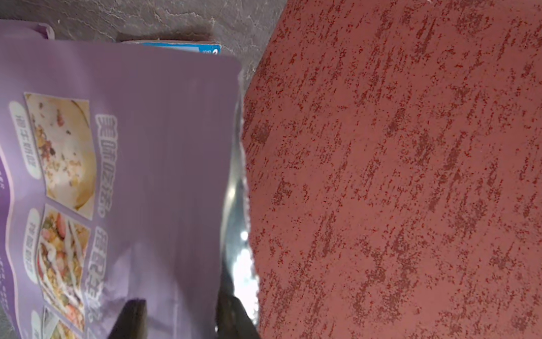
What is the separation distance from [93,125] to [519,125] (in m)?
0.592

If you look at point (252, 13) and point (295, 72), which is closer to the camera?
point (252, 13)

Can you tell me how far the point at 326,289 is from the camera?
0.577 m

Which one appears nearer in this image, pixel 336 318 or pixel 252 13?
pixel 252 13

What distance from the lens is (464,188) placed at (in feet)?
1.837

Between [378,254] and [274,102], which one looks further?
[274,102]

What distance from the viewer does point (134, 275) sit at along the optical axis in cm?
10.4

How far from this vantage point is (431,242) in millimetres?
559

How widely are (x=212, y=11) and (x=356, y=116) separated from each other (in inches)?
11.82

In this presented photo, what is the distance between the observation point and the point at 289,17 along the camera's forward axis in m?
0.660

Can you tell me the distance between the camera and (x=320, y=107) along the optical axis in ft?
2.036

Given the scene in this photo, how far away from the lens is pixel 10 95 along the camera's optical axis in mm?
127

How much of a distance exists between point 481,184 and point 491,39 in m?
0.201

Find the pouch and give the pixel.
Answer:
(121, 159)

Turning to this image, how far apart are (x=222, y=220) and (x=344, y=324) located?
520 millimetres

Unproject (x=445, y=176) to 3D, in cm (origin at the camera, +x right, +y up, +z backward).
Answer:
(23.3, -0.3, -56.7)

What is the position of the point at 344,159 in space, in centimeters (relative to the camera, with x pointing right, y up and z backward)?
(10.9, 1.8, -60.0)

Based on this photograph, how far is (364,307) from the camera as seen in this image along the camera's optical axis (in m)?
0.563
